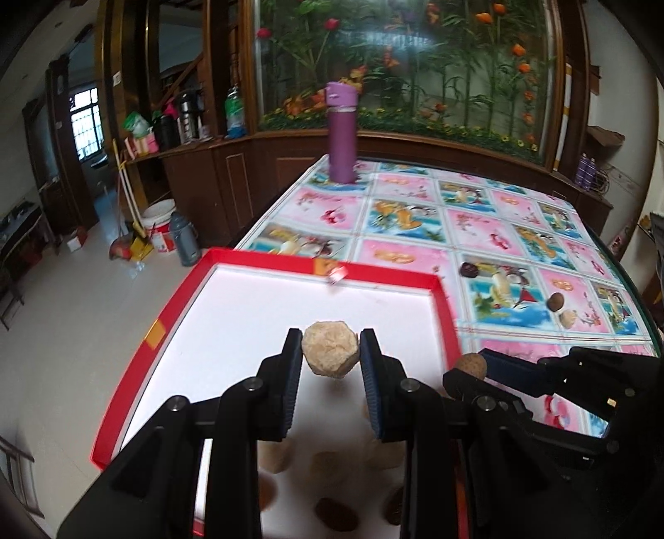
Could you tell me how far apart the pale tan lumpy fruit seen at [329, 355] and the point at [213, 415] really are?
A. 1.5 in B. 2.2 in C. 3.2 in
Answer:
B
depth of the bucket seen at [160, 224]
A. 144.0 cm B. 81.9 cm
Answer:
A
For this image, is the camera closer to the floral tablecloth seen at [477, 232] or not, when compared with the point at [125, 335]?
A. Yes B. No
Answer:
A
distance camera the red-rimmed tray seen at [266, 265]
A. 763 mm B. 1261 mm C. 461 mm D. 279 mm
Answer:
D
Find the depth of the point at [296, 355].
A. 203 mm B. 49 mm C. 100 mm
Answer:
C
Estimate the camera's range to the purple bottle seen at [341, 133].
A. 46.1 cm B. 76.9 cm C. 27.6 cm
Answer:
A
